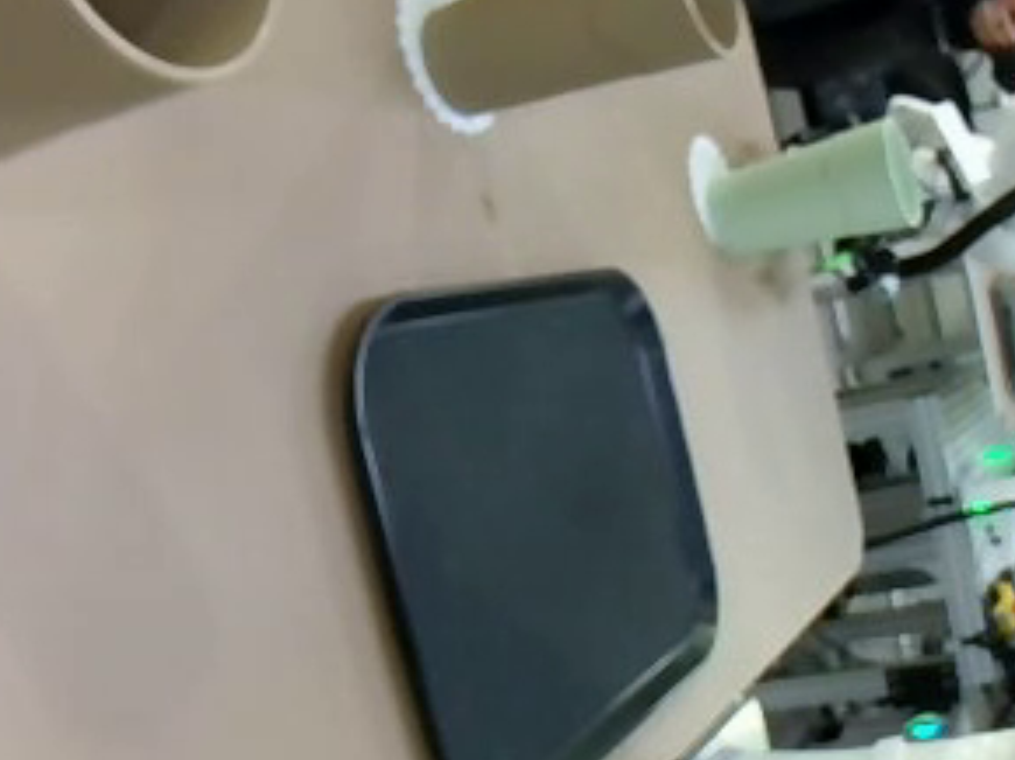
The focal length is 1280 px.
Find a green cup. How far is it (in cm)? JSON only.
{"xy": [852, 183], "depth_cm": 98.1}
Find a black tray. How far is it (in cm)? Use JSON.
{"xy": [530, 499], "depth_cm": 68.8}
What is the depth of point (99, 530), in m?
0.415
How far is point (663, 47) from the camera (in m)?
0.626
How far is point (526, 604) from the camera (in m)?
0.664
